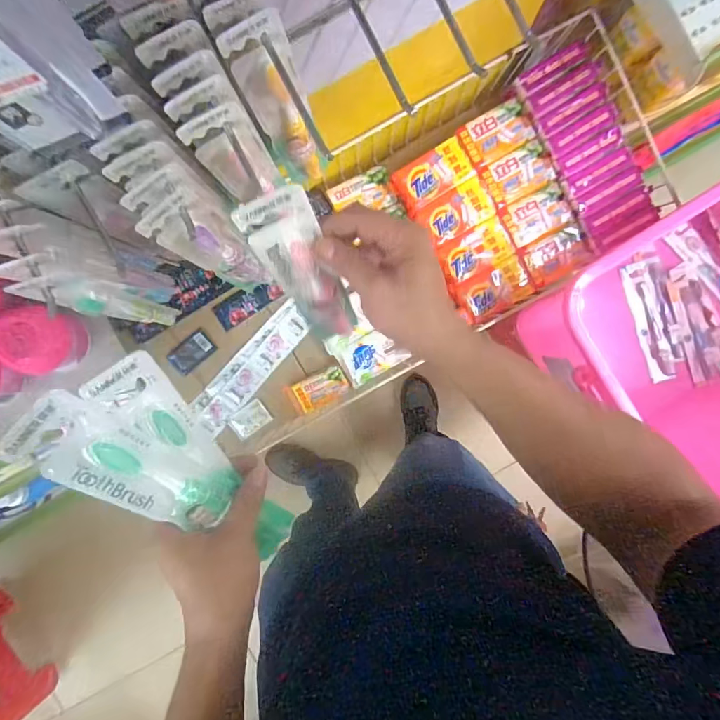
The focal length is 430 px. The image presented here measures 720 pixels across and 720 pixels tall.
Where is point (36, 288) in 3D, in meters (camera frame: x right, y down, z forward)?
(-0.233, -0.051, 0.311)

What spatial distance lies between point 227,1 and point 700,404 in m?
1.012

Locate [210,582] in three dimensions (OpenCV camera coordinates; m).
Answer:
(-0.112, 0.166, 0.322)

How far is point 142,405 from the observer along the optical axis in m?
0.290

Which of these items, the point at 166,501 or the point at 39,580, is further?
the point at 39,580

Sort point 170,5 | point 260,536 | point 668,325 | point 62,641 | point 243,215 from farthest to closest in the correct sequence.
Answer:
point 62,641, point 668,325, point 260,536, point 170,5, point 243,215

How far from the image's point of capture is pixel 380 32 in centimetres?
66.1

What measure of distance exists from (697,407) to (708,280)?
0.248 m

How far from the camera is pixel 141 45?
29.0cm

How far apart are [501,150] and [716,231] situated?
18.69 inches

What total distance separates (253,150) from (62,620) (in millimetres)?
2211

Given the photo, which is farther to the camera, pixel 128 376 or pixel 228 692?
pixel 228 692

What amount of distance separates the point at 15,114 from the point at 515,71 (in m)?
0.652

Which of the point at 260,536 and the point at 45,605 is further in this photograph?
the point at 45,605

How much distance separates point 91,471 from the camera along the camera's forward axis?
0.878 ft

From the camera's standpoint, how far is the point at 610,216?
0.642 meters

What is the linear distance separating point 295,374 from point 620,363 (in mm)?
653

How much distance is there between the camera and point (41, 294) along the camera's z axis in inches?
12.32

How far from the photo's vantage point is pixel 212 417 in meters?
0.733

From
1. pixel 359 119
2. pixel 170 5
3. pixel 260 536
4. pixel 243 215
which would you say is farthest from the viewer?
pixel 359 119

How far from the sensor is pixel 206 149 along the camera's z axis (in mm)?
320

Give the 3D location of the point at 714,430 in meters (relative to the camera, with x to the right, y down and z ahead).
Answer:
(0.694, 0.138, 0.845)

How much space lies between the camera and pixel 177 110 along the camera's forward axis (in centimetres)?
29.6
